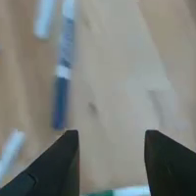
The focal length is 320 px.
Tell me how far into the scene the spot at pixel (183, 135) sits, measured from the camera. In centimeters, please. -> around 28.2 cm
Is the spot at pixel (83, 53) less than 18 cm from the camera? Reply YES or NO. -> NO
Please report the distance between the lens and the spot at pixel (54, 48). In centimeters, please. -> around 30.4 cm
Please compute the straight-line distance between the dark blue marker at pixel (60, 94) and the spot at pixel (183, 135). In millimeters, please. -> around 114 mm
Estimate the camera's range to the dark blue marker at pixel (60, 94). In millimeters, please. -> around 286 mm
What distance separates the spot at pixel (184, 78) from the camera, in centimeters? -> around 29.3 cm
